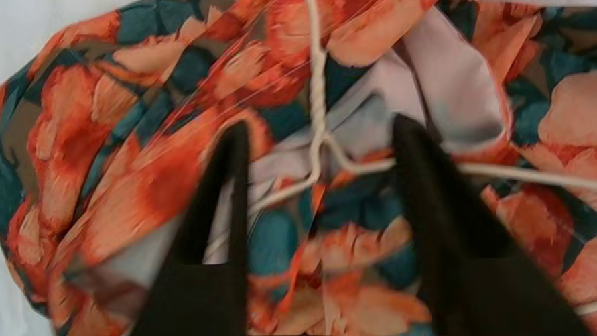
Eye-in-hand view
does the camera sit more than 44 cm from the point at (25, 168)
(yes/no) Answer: no
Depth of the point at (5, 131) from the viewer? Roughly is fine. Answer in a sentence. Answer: Judging by eye, the point at (5, 131) is 21 cm from the camera.
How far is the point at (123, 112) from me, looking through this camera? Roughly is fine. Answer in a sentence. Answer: The z-distance from the camera to the point at (123, 112) is 20 cm.
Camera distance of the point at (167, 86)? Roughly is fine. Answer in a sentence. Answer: The depth of the point at (167, 86) is 19 cm.
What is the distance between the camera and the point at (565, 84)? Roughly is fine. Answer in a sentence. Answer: Seen from the camera, the point at (565, 84) lies at a depth of 19 cm.
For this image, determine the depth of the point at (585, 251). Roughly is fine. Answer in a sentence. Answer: The camera is separated from the point at (585, 251) by 20 cm.
